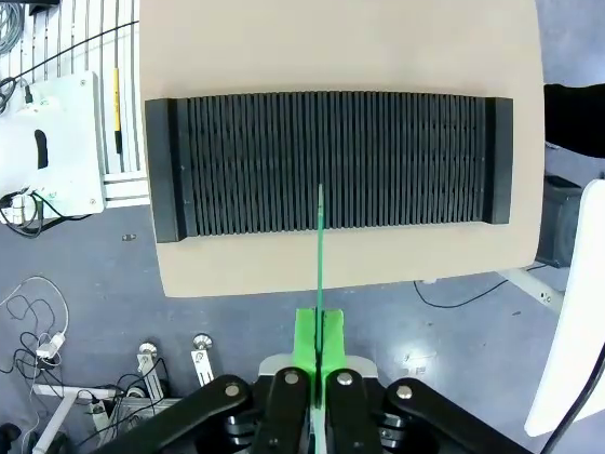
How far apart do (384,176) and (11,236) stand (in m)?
1.639

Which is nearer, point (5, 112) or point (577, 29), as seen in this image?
point (5, 112)

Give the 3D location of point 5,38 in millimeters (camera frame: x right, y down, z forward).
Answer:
(-568, -358, 514)

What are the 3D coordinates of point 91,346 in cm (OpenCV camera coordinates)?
(-95.9, 53.8, 151.3)

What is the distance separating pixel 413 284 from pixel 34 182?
4.721 ft

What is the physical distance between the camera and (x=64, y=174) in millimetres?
585

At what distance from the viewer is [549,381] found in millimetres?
660

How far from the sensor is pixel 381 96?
47.3 cm

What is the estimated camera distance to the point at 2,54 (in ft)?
1.737

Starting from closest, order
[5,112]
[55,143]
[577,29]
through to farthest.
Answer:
[55,143]
[5,112]
[577,29]

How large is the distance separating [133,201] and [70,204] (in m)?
0.121

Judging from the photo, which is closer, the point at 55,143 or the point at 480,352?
the point at 55,143

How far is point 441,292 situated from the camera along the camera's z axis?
1600 mm

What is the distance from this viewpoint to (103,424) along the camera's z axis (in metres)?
1.463

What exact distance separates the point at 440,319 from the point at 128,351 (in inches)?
55.28

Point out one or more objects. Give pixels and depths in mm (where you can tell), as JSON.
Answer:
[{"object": "black ribbed rack", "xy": [334, 157], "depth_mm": 484}, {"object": "thin green BCB", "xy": [320, 241]}]

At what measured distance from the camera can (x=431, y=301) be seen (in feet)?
5.266

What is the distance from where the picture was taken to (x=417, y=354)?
166.8 centimetres
